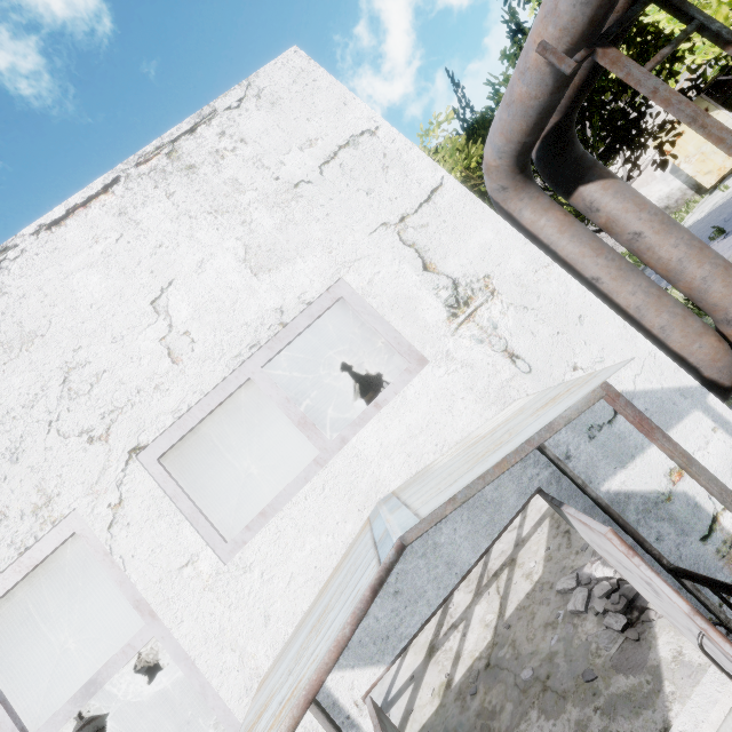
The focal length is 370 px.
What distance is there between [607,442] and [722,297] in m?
2.90

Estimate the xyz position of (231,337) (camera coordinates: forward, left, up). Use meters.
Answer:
(3.78, 1.39, 0.29)

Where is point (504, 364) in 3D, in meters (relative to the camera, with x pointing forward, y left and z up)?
(3.80, -1.44, 0.02)

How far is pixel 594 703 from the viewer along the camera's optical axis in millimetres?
3916

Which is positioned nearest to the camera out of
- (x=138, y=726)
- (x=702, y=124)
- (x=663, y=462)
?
(x=702, y=124)

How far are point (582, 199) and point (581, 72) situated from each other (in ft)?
4.97

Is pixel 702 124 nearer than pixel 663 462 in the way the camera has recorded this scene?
Yes

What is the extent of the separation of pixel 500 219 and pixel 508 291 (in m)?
0.90

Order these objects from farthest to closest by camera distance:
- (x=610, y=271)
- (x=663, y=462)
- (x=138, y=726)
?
(x=138, y=726), (x=610, y=271), (x=663, y=462)

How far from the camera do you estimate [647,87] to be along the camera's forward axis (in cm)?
316

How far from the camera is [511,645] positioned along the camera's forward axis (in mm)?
5512

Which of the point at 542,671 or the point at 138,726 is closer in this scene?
the point at 542,671

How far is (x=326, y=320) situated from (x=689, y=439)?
27.3 feet

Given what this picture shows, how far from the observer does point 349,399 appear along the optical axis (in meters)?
22.0

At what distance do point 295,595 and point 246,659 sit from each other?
619 mm

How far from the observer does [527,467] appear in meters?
3.55

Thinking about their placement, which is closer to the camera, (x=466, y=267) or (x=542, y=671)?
(x=466, y=267)

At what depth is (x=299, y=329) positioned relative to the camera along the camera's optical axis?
386cm

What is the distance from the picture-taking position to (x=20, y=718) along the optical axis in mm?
3023

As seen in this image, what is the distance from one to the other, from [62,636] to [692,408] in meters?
22.0

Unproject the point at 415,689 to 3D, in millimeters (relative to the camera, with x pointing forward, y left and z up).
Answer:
(6516, -886, -5752)

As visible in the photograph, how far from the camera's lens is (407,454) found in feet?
11.6

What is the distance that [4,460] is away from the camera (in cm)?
342
